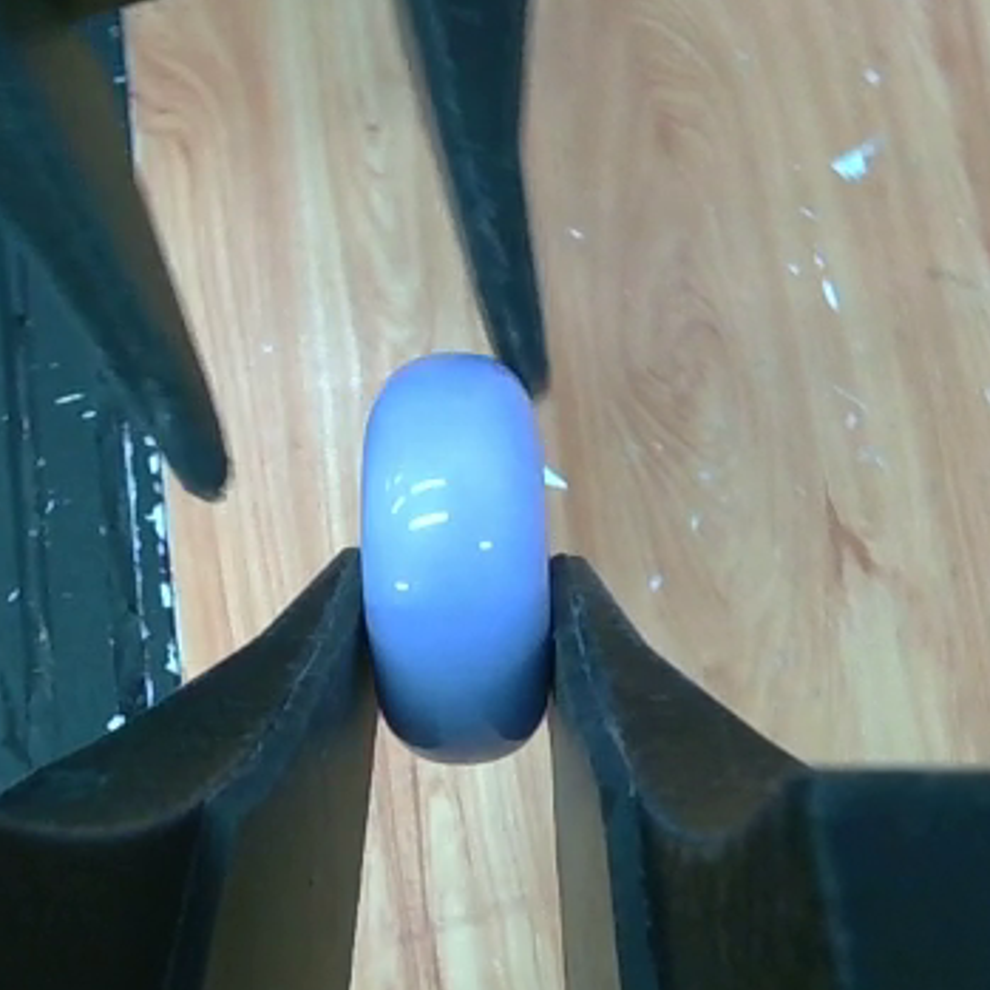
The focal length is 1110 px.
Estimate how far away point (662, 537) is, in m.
0.324
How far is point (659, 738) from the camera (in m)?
0.086
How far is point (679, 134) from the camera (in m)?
0.342
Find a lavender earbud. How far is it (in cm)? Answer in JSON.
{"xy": [455, 495], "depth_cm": 11.5}
